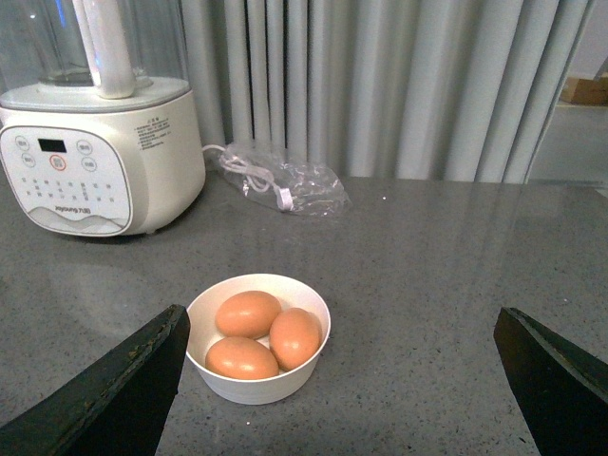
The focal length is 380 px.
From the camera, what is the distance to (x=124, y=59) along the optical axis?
39.6 centimetres

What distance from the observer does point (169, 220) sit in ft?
1.634

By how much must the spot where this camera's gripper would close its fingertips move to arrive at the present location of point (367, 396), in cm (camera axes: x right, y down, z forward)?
(4.1, 10.6, 19.5)

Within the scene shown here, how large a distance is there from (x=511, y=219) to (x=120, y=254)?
0.543 metres

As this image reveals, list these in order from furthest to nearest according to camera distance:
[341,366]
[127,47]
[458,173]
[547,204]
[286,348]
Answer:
[458,173], [547,204], [127,47], [341,366], [286,348]

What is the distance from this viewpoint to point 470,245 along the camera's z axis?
495 mm

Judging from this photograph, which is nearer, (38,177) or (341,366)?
(341,366)

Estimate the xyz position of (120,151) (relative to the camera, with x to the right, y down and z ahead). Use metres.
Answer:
(-0.196, -0.087, 0.401)

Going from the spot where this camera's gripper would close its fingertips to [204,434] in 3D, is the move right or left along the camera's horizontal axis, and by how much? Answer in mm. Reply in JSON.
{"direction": "left", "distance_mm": 79}

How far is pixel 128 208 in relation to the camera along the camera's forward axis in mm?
432

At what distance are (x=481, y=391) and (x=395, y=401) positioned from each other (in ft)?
0.233

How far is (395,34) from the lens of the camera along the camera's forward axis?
1.962 feet

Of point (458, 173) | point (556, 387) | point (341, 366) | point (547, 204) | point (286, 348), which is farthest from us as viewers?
point (458, 173)

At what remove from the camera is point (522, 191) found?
0.640 meters

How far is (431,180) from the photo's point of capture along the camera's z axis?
2.226 ft

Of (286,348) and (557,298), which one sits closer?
(286,348)

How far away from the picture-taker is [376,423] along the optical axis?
27.7cm

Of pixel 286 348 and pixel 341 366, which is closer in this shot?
pixel 286 348

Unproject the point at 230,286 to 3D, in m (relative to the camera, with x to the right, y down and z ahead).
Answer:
(-0.067, 0.049, 0.343)

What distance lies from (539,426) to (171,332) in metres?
0.087

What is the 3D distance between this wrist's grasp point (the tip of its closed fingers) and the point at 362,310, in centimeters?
29.2

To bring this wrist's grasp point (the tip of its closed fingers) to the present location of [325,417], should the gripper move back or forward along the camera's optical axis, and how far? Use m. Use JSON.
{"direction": "forward", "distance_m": 0.179}

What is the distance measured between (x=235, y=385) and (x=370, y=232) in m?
0.314

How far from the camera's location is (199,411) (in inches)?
11.13

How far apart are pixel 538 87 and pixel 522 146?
0.322 feet

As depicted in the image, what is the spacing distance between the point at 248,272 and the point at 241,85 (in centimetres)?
35.9

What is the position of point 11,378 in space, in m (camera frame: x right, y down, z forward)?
(-0.238, 0.119, 0.305)
